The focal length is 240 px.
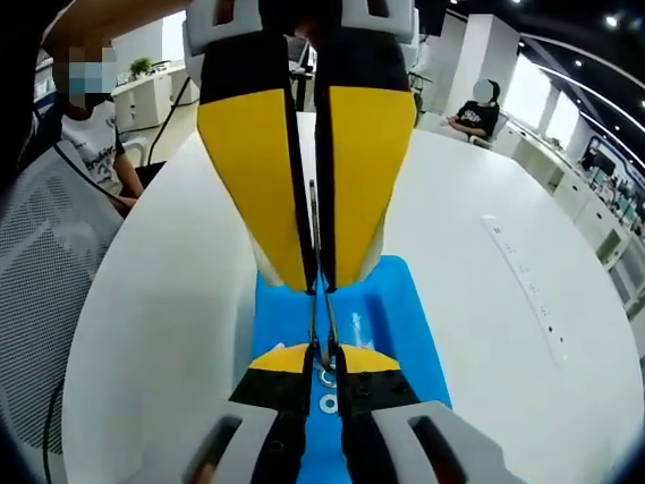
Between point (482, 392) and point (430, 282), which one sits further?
point (430, 282)

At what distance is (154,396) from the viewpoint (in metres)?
0.128

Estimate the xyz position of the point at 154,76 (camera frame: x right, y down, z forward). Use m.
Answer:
(-2.152, -2.085, 1.921)

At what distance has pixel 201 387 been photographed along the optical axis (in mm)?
146

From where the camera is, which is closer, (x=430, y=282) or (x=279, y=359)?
(x=279, y=359)

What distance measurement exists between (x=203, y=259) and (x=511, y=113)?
4.850 m

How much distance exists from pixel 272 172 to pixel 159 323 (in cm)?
20.9

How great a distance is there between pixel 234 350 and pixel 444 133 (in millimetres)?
2156

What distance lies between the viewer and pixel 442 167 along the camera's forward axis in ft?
1.603

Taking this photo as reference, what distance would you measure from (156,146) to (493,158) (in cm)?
276.3

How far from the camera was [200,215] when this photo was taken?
10.99 inches

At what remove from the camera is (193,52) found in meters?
0.045

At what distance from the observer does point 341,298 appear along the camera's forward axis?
0.219 metres

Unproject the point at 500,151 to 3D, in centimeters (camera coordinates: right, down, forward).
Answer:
(216.0, -109.8, 216.9)

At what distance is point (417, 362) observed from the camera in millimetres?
152

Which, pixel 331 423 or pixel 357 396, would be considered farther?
pixel 331 423

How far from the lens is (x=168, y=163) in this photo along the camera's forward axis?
365 millimetres
